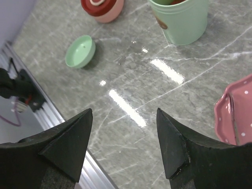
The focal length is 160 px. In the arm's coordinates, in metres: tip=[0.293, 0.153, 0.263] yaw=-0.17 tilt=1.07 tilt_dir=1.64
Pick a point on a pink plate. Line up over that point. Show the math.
Pink plate: at (244, 98)
Going straight down, the gripper lands at: (169, 114)
Gap right in the picture: about 0.153 m
Gap up in the picture: about 0.031 m
Picture right, in the arm's axes = (cos(yaw), sin(yaw)) = (cos(-0.17), sin(-0.17)) = (0.986, -0.169)
Picture up, in the arm's axes = (-sin(yaw), cos(yaw)) = (0.169, 0.986)
Move = gap right * picture right + gap up * picture up = 0.153 * (0.986, -0.169) + 0.031 * (0.169, 0.986) = (0.156, 0.005) m
New position = tip + move = (0.293, 0.153) + (0.156, 0.005) = (0.449, 0.158) m
Length of the move = sqrt(0.156^2 + 0.005^2) = 0.156 m
Lined up to begin with (within 0.02 m)? 0.156 >= 0.02, so no
